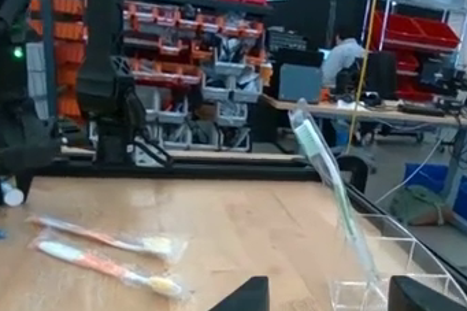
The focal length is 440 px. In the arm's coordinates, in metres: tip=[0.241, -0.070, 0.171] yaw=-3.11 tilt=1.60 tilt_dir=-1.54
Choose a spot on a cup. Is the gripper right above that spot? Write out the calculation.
Cup: at (373, 304)
Going straight down, the gripper lands: below the image
Error right in the image ~ 0.095 m
Error up in the image ~ 0.290 m
Image right, in the arm's axes = (cos(yaw), sin(yaw)) = (cos(-3.11), sin(-3.11)) = (-1.000, -0.032)
Image up, in the arm's axes = (-sin(yaw), cos(yaw)) = (0.032, -1.000)
Move = error right * image right + error up * image up = 0.095 * (-1.000, -0.032) + 0.290 * (0.032, -1.000) = (-0.086, -0.293) m
New position = tip + move = (0.241, -0.070) + (-0.086, -0.293) = (0.155, -0.363) m
Length of the move = sqrt((-0.086)**2 + (-0.293)**2) = 0.305 m
Lined up (within 0.02 m)? 0.305 >= 0.02, so no
